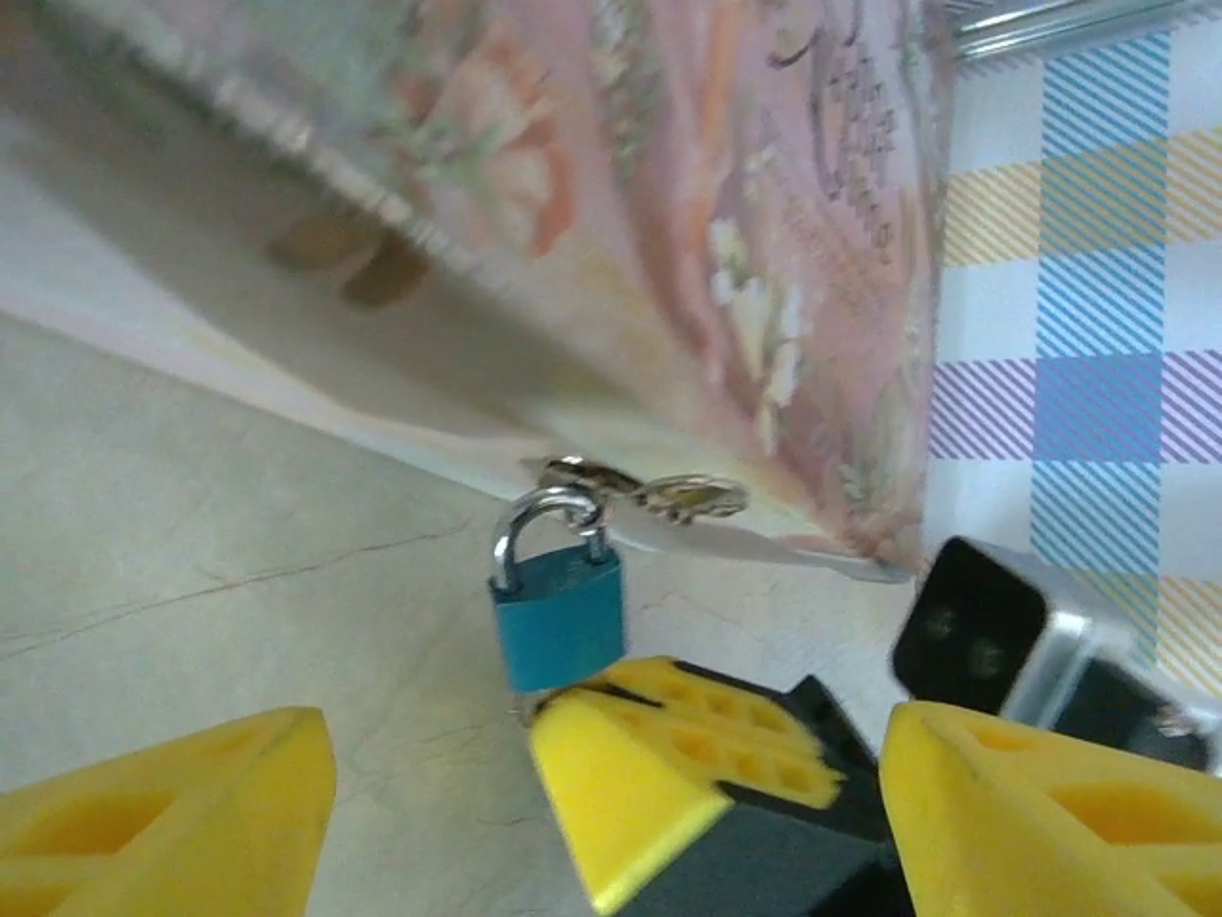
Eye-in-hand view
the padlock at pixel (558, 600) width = 2.4 cm
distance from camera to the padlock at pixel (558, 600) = 13.2 cm
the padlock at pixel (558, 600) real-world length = 3.6 cm
